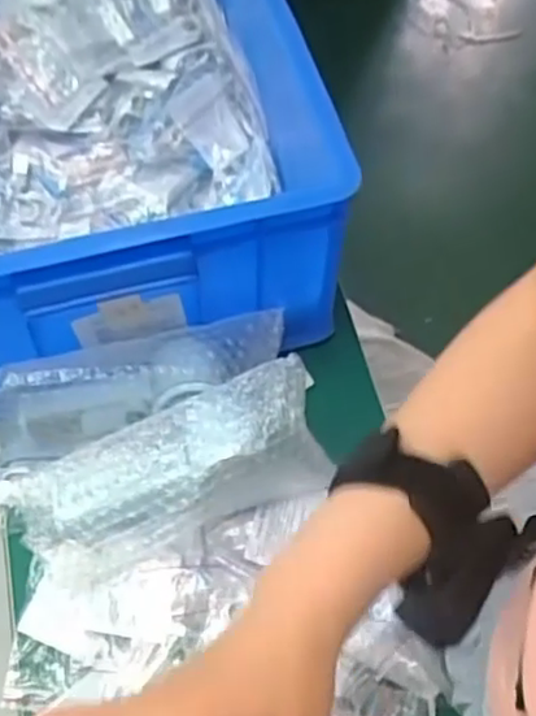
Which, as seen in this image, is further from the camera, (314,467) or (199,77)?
(199,77)

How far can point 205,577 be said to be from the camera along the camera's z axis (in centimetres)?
53.0

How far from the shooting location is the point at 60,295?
1.698 ft

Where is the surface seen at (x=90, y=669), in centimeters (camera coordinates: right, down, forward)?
(-11.7, 20.4, 49.6)

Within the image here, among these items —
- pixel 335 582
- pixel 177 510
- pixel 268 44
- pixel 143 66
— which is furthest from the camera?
pixel 143 66

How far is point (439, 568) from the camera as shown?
35.9 cm

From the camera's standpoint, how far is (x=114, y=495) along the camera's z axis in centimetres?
51.7

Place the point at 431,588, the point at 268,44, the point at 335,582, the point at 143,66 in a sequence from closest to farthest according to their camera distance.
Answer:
1. the point at 335,582
2. the point at 431,588
3. the point at 268,44
4. the point at 143,66

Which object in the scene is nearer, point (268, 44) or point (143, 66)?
point (268, 44)

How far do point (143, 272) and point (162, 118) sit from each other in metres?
0.230

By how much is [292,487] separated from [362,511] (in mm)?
227

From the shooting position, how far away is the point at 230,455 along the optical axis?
0.510 metres

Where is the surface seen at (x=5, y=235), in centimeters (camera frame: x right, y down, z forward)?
(-22.1, -9.8, 69.0)

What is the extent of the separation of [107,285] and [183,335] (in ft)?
0.267

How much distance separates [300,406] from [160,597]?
0.157 m

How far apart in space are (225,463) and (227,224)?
0.486ft

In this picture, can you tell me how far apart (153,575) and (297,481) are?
0.117m

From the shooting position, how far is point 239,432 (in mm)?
517

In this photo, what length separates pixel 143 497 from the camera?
516 millimetres

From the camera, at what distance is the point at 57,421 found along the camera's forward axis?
0.574 m

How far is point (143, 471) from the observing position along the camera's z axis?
0.520 metres

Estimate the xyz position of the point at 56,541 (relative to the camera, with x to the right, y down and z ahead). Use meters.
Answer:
(-0.141, 0.122, 0.516)

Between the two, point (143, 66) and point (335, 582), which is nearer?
point (335, 582)
